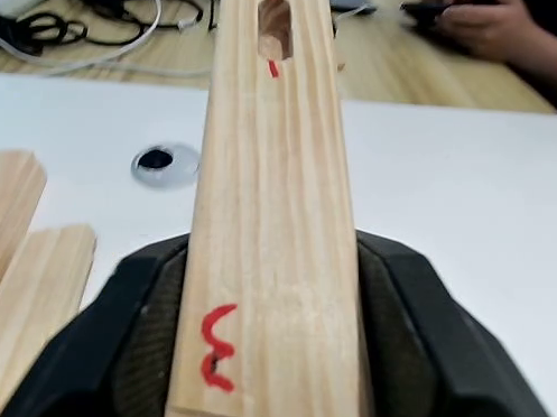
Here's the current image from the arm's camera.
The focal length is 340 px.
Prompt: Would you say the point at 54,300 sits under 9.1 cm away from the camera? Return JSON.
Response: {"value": false}

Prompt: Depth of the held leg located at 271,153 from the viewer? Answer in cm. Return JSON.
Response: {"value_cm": 9.9}

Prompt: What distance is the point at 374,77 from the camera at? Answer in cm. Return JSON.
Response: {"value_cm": 47.1}

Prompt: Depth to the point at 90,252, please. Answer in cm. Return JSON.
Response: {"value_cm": 20.0}

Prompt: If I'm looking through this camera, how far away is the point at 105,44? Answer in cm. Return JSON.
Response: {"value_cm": 44.1}

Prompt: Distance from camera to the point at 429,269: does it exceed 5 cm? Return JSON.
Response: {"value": true}

